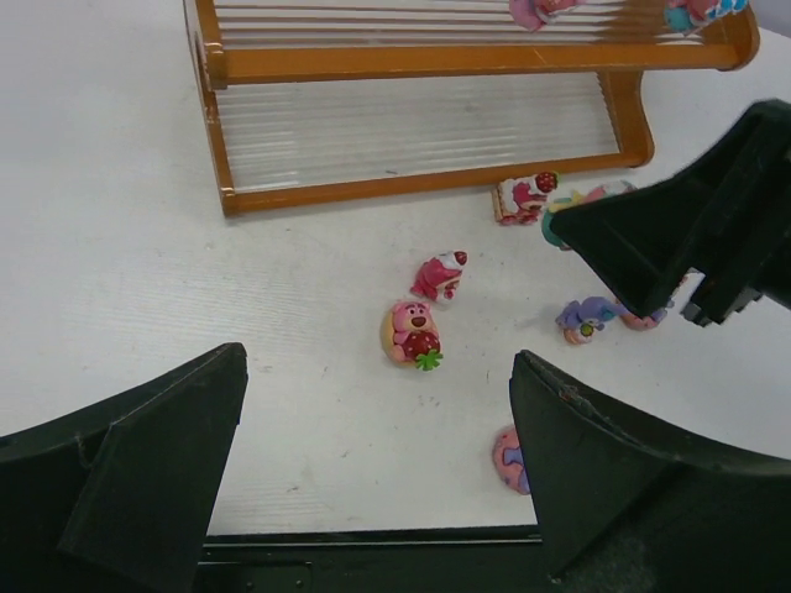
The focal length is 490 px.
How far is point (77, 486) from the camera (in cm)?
7.1
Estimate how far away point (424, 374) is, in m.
0.473
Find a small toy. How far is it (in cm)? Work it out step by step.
Pixel: (410, 336)
Edge pixels: (403, 301), (415, 366)
Apparent size = √((415 - 403)² + (366 - 301)²) = 66 px
Real size ≈ 6.0 cm
Depth = focal length × real size / apparent size = 490 × 6.0 / 66 = 44.5 cm
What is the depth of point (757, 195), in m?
0.186
